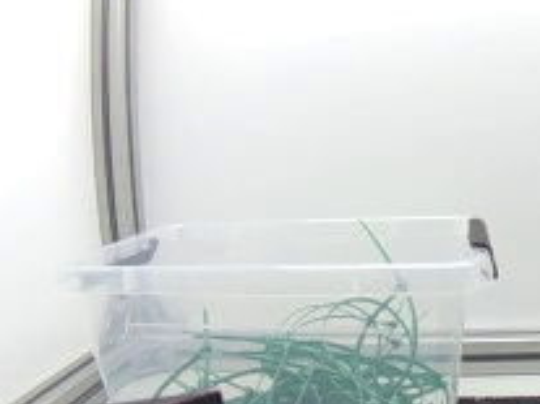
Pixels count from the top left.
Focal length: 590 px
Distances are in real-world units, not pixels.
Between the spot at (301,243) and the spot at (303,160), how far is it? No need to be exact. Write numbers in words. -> Fifteen centimetres.
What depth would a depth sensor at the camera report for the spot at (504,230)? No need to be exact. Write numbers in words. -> Fifty-eight centimetres.
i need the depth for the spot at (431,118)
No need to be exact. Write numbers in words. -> Fifty-nine centimetres.
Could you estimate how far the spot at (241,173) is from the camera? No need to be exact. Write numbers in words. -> Sixty-five centimetres.
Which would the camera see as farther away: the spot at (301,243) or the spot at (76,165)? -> The spot at (76,165).
